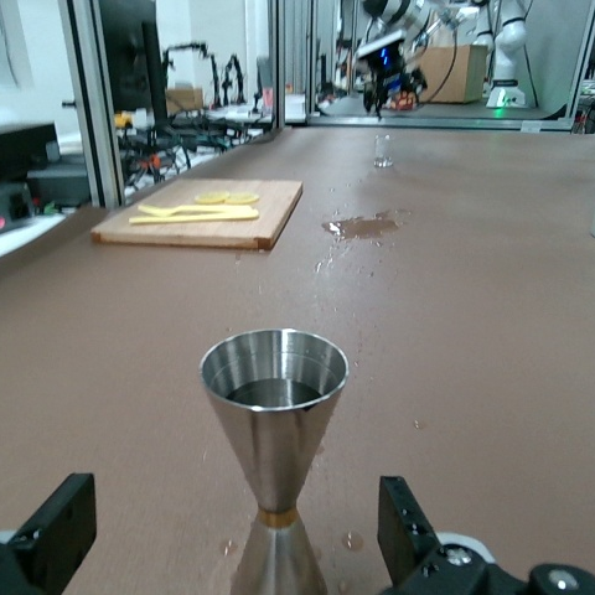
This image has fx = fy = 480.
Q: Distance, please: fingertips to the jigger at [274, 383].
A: Approximately 3.7 cm.
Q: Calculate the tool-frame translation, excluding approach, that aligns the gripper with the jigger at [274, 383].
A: 1.2 cm right, 3.2 cm up.
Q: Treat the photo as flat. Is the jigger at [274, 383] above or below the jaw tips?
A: Above.
